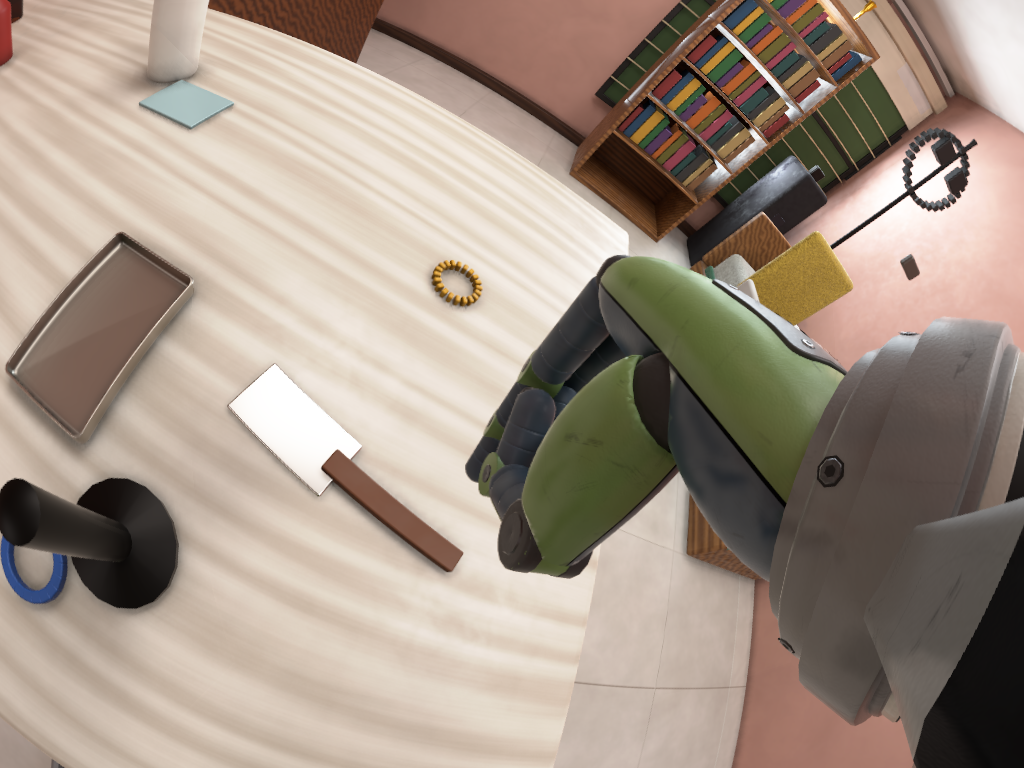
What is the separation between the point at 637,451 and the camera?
0.259 feet

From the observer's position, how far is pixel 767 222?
7.188 ft

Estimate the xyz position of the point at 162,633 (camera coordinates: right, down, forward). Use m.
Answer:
(-0.255, 0.182, 0.183)

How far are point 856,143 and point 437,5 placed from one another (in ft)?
11.29

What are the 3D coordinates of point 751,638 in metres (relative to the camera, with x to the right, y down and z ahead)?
(1.269, 1.348, 1.633)

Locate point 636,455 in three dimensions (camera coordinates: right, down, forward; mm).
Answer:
(25, 14, 79)

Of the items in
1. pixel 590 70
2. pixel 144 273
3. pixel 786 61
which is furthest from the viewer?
pixel 590 70

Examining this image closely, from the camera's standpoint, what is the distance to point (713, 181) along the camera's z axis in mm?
2394

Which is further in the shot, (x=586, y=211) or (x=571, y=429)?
(x=586, y=211)

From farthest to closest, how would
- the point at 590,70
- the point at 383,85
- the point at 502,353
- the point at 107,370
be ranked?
1. the point at 590,70
2. the point at 383,85
3. the point at 502,353
4. the point at 107,370

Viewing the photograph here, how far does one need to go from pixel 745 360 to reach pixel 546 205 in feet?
2.23

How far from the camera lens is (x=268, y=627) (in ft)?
0.77

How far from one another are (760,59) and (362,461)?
2.84m

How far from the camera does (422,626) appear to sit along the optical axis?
29.6 cm

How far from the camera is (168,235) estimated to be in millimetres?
300

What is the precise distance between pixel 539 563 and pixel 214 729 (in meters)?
0.31

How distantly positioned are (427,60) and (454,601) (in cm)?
343.2

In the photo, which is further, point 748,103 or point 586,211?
point 748,103

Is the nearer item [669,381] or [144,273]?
[669,381]

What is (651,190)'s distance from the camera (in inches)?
117.77

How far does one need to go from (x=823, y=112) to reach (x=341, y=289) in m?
3.59

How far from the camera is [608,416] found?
81 millimetres

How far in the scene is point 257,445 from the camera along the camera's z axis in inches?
11.37
